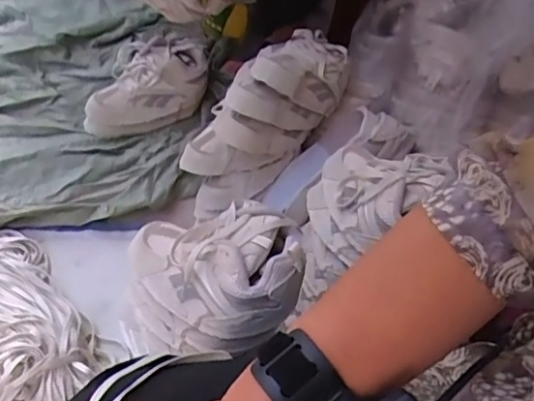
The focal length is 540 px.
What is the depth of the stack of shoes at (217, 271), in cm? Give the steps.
Endpoints: (130, 268), (304, 268)
Physical size ≈ 19.1 cm
Size in pixels = 304 − 130 = 174 px
Distance from the camera = focal length × physical size / size in pixels = 540 × 19.1 / 174 = 59.3 cm
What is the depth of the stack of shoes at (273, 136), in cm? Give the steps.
Endpoints: (341, 45), (197, 220)
Physical size ≈ 36.4 cm
Size in pixels = √((341 − 197)² + (220 − 45)²) = 227 px
Distance from the camera = focal length × physical size / size in pixels = 540 × 36.4 / 227 = 86.6 cm
